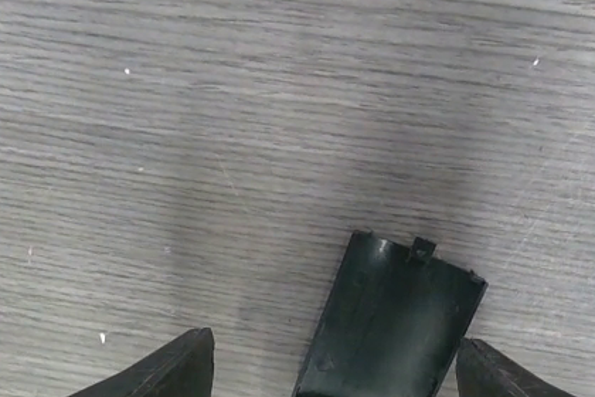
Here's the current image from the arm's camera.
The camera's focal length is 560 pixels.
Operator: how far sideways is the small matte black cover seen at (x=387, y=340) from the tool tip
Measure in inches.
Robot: 0.6 in to the right
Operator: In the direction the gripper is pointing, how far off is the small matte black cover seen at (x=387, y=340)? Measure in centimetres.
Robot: 0.6 cm
